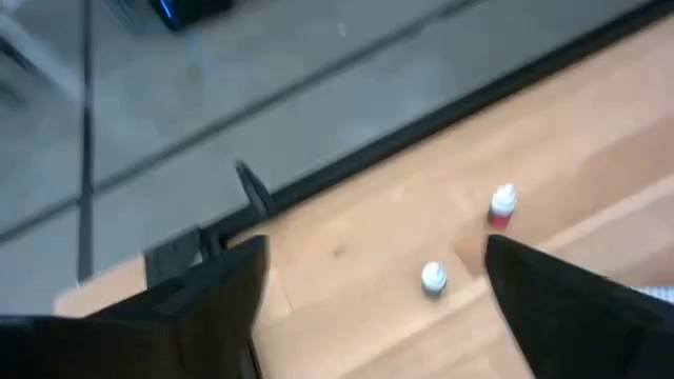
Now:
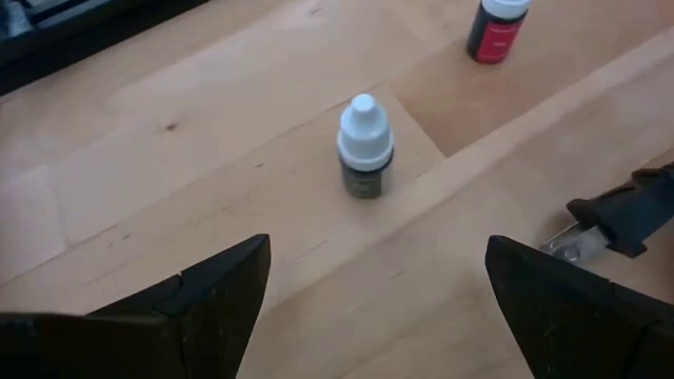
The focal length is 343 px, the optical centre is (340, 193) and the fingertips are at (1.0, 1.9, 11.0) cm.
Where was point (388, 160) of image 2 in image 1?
[444, 285]
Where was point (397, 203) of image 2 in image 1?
[448, 303]
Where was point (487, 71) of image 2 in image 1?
[497, 231]
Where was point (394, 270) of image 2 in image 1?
[446, 335]
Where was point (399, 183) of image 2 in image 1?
[449, 293]
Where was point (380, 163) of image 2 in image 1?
[441, 287]
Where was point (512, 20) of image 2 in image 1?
[506, 216]
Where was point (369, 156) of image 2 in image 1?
[436, 284]
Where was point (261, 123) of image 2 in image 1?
[381, 254]
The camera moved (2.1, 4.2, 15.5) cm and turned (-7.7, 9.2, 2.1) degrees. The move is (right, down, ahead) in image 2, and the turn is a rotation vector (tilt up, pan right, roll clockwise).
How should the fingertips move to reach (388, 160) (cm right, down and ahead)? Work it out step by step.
Same point in image 1: (444, 285)
Lens distortion: small
Corrected for the turn = (444, 285) rotated by (7.7, -9.2, -2.1) degrees = (387, 232)
Parallax in y = 232 - 160 = 72 px
Pixels from centre = 232 - 193 = 39 px
Depth = (focal length × move down - pixels from centre × move ahead) / parallax = (343 × 4.2 - 39 × 15.5) / 72 = (1440.6 - 604.5) / 72 = 836.1 / 72 = 11.6 cm
Right of the camera = (x - centre x) × depth / focal length = (388 - 340) × 11.6 / 343 = 1.6 cm
Down from the camera = (y - centre y) × depth / focal length = (160 - 193) × 11.6 / 343 = -1.1 cm
Offset = (right, down, depth) - fingertips = (1.6, -1.1, 11.6) - (1.0, 1.9, 11.0) = (0.6, -3.0, 0.6) cm
Between the fingers? no
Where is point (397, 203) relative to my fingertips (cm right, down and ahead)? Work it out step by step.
Same point in image 1: (448, 303)
Lens distortion: small
Corrected for the turn = (448, 303) rotated by (7.7, -9.2, -2.1) degrees = (390, 248)
Parallax in y = 248 - 203 = 45 px
Pixels from centre = 248 - 193 = 55 px
Depth = (focal length × move down - pixels from centre × move ahead) / parallax = (343 × 4.2 - 55 × 15.5) / 45 = (1440.6 - 852.5) / 45 = 588.1 / 45 = 13.1 cm
Right of the camera = (x - centre x) × depth / focal length = (397 - 340) × 13.1 / 343 = 2.2 cm
Down from the camera = (y - centre y) × depth / focal length = (203 - 193) × 13.1 / 343 = 0.4 cm
Offset = (right, down, depth) - fingertips = (2.2, 0.4, 13.1) - (1.0, 1.9, 11.0) = (1.2, -1.5, 2.1) cm
Between the fingers? no
